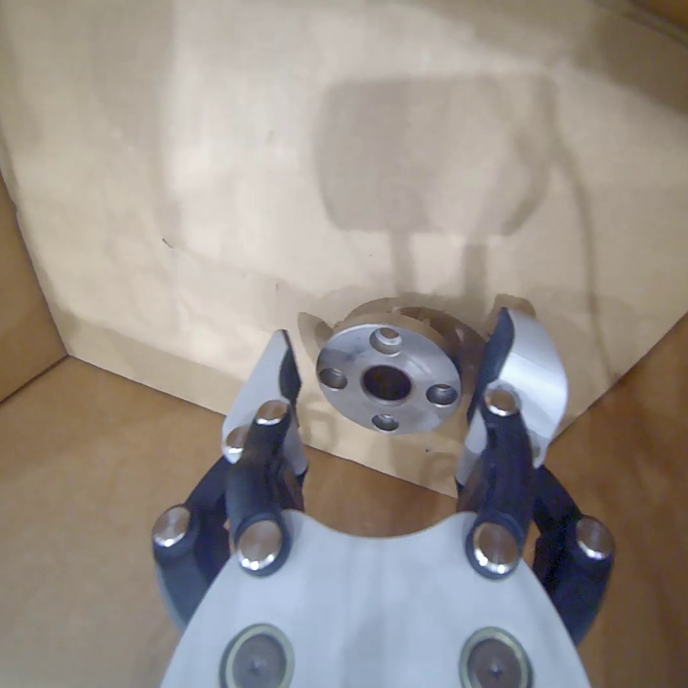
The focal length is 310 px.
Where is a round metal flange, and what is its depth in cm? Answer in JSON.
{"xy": [387, 371], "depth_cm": 11.2}
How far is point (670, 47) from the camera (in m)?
0.064
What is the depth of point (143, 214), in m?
0.122
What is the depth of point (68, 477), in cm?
14.6
